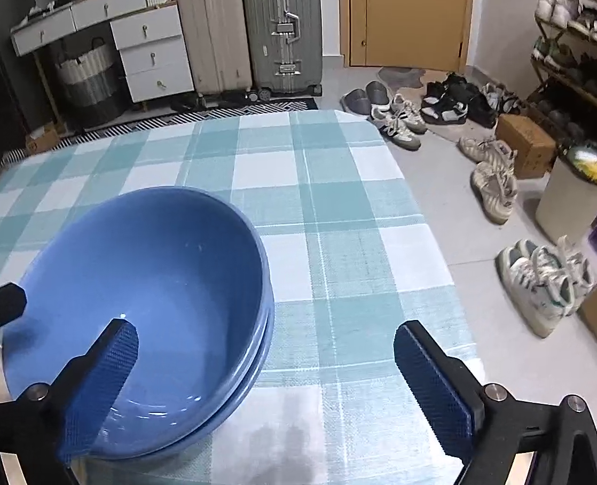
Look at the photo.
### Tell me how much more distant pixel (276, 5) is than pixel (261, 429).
That's about 0.957m.

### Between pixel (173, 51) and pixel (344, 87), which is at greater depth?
It's pixel (344, 87).

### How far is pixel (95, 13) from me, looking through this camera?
I'd say 1.001m.

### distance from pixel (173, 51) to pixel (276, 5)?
0.526m or so.

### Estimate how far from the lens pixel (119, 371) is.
Depth: 0.089m.

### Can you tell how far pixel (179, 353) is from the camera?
Depth: 0.199m.

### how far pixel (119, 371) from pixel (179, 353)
They're about 0.116m apart.

